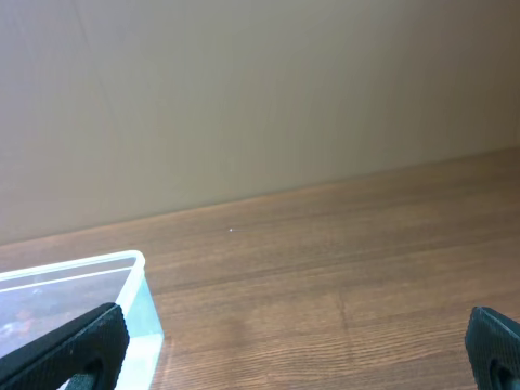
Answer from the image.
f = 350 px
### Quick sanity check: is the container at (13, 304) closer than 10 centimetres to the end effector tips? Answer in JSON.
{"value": false}

